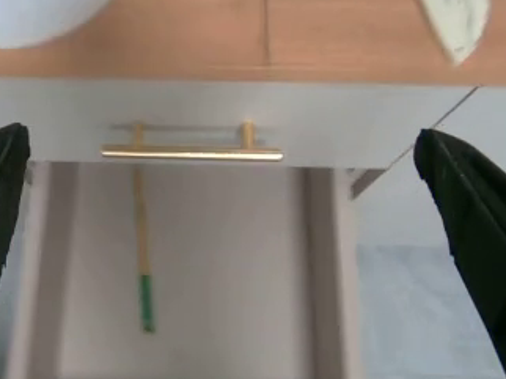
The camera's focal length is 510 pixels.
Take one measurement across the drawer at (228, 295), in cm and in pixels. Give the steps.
Real size: about 35.4 cm
Opposite edges: (19, 293), (357, 297)
Size in pixels = sqrt((357 - 19)^2 + (297 - 293)^2) = 338 px
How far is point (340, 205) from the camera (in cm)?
57.7
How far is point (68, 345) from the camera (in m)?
0.646
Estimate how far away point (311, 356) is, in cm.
63.7
